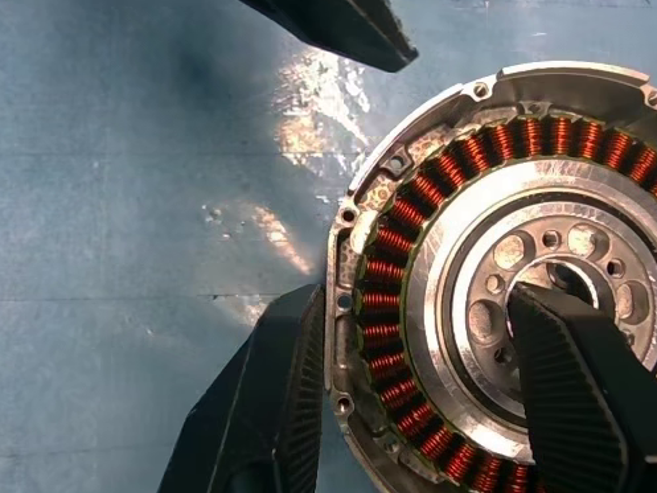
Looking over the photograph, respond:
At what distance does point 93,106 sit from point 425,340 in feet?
0.33

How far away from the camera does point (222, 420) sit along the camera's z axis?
0.213ft

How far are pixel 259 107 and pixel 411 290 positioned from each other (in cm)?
6.8

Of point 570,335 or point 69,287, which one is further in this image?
point 69,287

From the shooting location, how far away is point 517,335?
3.52 inches

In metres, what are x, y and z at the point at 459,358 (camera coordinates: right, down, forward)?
(0.026, 0.022, 0.102)

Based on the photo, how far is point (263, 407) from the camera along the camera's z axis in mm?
65

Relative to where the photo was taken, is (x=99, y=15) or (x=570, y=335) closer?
(x=570, y=335)

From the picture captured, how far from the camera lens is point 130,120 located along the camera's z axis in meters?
0.14

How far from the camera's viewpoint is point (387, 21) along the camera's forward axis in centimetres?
9.0

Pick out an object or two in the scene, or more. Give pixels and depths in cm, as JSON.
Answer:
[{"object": "motor housing", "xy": [524, 136], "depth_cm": 10.5}]

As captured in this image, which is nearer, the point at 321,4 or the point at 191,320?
the point at 321,4

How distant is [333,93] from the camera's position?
14.2 cm

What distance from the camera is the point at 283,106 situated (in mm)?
140

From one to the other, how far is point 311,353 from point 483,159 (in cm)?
5.4

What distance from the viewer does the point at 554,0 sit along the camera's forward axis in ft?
0.49

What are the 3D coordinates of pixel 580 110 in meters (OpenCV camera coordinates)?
(0.054, -0.029, 0.107)

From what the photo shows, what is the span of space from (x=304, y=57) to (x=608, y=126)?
0.259 feet
